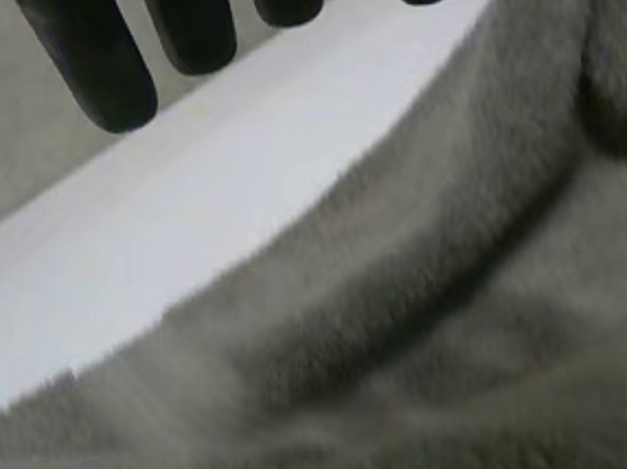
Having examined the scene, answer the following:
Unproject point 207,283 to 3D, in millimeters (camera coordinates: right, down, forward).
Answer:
(-59, 29, 506)

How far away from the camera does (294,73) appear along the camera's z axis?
2.280 feet

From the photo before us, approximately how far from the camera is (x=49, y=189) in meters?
0.732

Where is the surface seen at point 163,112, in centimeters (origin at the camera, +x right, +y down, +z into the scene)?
(-12.2, -10.1, 75.2)

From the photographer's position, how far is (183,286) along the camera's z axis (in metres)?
0.530

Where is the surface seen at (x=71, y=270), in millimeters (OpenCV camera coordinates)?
(-161, 25, 609)

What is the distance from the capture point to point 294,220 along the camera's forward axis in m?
0.493

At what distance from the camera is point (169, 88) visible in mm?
755

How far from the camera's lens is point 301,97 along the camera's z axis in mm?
653

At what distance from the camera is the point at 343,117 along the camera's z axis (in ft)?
1.977

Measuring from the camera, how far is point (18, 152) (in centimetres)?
72.5

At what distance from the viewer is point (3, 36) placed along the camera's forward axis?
70.4 centimetres
